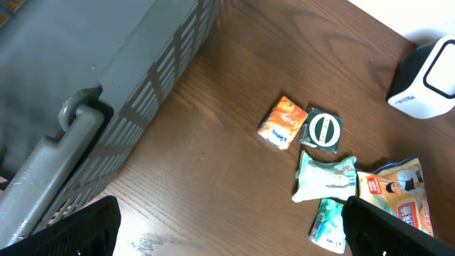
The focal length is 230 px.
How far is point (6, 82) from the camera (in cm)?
32.2
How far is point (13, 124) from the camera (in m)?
0.317
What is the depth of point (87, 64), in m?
0.344
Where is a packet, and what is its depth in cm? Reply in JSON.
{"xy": [328, 180], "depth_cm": 36.6}
